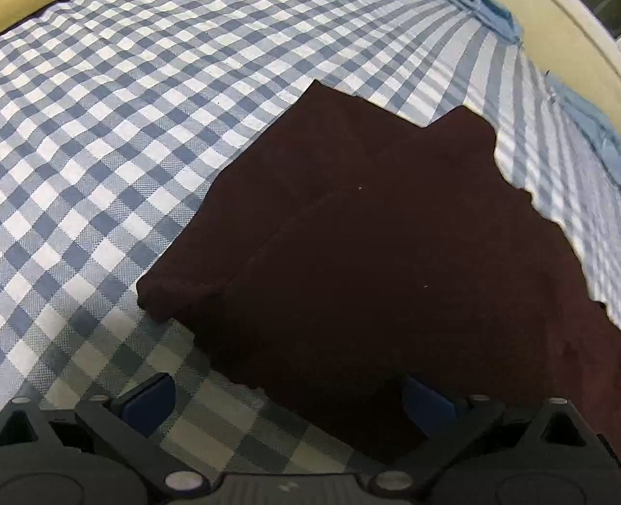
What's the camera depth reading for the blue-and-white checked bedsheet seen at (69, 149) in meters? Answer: Approx. 0.175 m.
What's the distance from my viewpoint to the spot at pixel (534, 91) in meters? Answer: Approx. 0.665 m.
